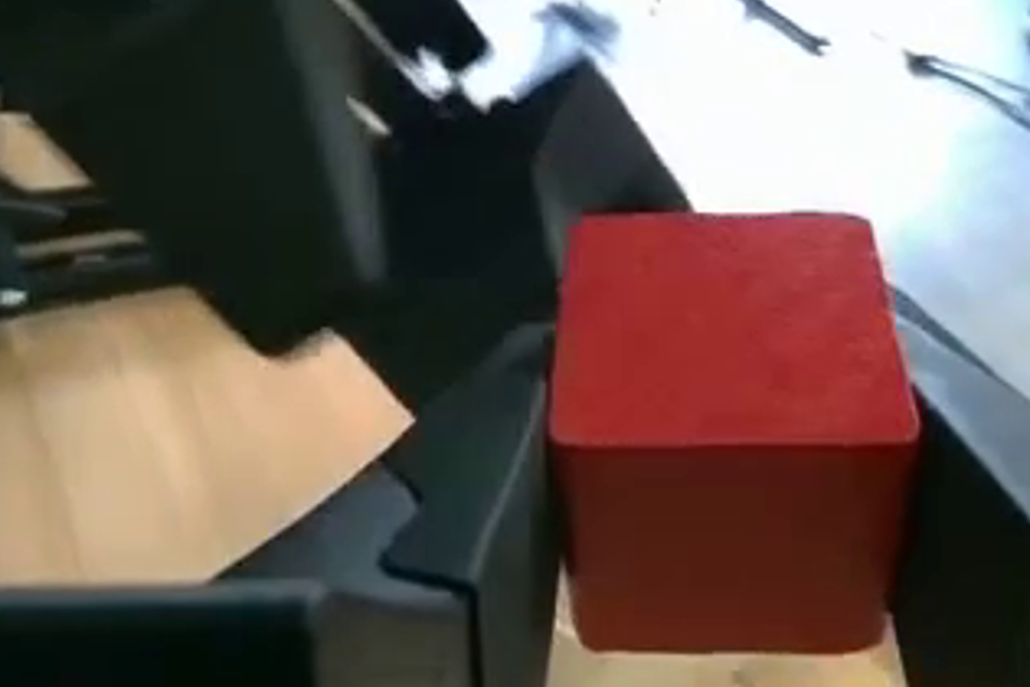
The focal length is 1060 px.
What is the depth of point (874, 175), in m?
2.698
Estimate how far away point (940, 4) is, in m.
3.796
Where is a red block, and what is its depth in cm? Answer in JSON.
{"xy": [730, 377], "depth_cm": 8.6}
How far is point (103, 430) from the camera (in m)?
0.462
